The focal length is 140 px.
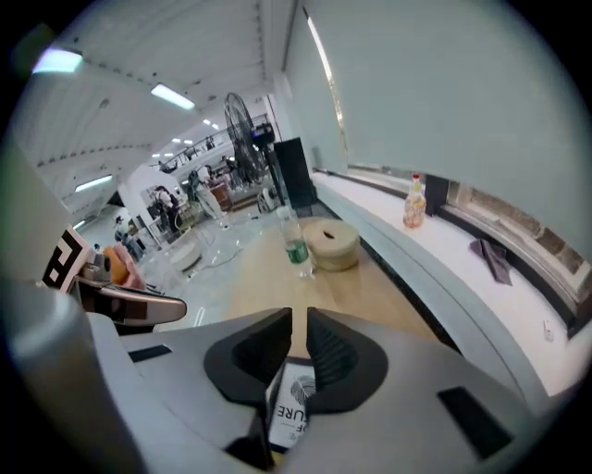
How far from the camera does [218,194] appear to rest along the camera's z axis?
14.721 ft

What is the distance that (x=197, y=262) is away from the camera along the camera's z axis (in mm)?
2202

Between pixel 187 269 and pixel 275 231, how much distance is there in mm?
2251

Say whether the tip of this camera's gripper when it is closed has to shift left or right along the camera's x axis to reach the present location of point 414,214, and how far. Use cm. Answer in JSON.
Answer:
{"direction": "right", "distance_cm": 60.9}

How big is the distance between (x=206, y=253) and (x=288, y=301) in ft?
8.596

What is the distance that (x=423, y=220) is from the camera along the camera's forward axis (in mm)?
602

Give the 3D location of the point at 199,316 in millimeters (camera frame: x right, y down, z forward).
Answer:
(-1038, 833, 1183)

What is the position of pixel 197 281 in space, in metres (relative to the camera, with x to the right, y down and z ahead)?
(-1.433, 0.640, 1.703)

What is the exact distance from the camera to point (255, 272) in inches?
22.90

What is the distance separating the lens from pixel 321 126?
174.3 centimetres

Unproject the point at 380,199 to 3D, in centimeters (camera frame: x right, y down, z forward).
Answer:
(68.0, -30.9, 103.6)

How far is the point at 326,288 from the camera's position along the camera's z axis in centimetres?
41.8

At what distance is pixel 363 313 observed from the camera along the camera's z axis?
0.317 m

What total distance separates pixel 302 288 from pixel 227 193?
534.5cm

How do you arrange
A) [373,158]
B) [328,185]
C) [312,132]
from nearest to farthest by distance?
[373,158], [328,185], [312,132]

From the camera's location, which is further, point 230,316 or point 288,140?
point 288,140

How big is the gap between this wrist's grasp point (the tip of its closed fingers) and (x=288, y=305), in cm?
34.0

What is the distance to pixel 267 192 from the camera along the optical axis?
319.9 cm

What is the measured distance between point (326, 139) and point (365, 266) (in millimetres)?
2030

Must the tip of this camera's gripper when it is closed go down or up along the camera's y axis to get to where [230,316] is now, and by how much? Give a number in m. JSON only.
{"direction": "down", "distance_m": 0.215}

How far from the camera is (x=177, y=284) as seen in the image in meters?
1.748

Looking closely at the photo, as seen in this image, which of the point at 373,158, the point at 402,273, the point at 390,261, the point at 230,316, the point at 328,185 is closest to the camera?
the point at 230,316

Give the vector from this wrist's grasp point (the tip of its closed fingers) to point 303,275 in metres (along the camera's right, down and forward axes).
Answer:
(0.028, 0.081, 0.373)

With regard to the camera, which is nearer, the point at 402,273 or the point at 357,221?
the point at 402,273

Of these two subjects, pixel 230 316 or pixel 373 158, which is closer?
pixel 230 316

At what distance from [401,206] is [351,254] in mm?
753

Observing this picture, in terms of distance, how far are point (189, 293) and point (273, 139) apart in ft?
6.885
